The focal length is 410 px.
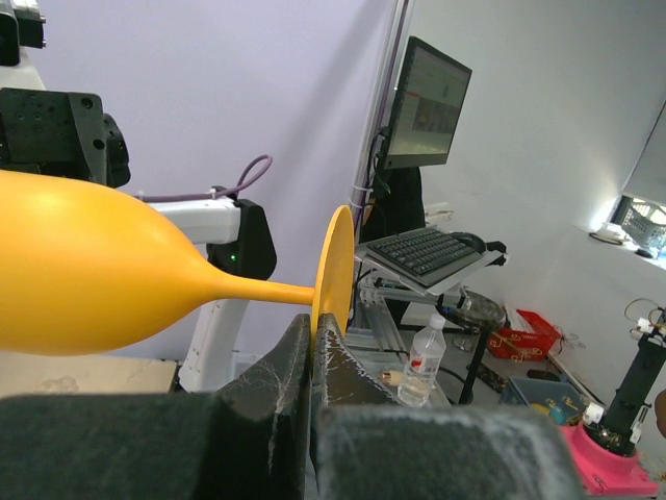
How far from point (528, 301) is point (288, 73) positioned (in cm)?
313.8

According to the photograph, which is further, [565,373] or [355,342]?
[565,373]

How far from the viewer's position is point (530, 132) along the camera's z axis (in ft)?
8.97

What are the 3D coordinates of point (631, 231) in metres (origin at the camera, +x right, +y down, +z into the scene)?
(2.275, -0.169, 3.108)

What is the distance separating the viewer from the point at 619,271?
2.76m

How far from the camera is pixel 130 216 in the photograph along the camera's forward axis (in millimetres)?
161

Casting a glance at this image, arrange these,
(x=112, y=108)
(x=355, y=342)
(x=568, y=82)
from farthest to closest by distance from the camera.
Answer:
(x=568, y=82) > (x=355, y=342) > (x=112, y=108)

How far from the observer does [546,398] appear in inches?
94.01

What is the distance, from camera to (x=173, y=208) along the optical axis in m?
0.47

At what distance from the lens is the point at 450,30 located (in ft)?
7.78

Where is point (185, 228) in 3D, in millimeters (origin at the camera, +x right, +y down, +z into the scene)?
(-182, -30, 482)

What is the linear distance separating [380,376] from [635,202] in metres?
3.13

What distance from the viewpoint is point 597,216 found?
10.278 ft

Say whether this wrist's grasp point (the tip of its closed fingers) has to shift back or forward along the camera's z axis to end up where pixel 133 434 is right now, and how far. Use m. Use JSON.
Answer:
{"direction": "back", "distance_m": 0.118}

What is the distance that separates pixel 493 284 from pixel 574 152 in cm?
112.3

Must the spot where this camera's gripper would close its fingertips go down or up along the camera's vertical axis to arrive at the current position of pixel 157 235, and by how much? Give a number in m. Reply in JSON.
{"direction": "up", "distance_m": 0.032}

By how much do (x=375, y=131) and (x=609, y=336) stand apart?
8.994 feet

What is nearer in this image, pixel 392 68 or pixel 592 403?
pixel 392 68

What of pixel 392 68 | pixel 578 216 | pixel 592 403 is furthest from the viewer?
pixel 578 216

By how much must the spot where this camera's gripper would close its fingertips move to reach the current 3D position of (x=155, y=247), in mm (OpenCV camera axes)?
(-64, -27, 11)

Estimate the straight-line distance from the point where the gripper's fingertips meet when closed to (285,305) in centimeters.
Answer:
82.3

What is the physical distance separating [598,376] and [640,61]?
84.90 inches

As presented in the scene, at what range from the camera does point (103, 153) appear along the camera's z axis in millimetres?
289

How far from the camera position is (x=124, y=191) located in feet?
2.54

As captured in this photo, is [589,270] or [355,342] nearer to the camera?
[355,342]

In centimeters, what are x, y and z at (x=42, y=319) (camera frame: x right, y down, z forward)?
(-10.8, 2.4, 14.6)

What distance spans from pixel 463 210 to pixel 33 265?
2920 mm
